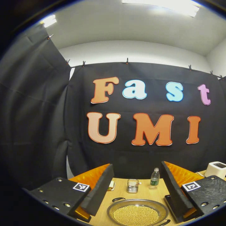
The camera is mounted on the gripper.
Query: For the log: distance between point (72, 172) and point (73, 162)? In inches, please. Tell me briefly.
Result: The segment joining point (72, 172) and point (73, 162) has a length of 5.4 inches.
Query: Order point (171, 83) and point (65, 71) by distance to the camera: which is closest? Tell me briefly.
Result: Between point (171, 83) and point (65, 71), the one more in the foreground is point (171, 83).
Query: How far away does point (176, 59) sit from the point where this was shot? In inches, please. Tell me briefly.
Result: From where the picture was taken, point (176, 59) is about 42.0 inches away.
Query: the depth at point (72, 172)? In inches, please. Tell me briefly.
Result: The estimated depth of point (72, 172) from the camera is 31.2 inches.
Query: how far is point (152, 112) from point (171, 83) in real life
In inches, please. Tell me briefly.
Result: A straight line from point (171, 83) to point (152, 112) would be 14.4 inches long.
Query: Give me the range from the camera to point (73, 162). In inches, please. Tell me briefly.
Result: Relative to the camera, point (73, 162) sits at a depth of 32.6 inches.
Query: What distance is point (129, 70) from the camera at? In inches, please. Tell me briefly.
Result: Point (129, 70) sits 35.2 inches from the camera.
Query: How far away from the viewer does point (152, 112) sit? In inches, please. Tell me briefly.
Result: Point (152, 112) lies at roughly 30.7 inches from the camera.
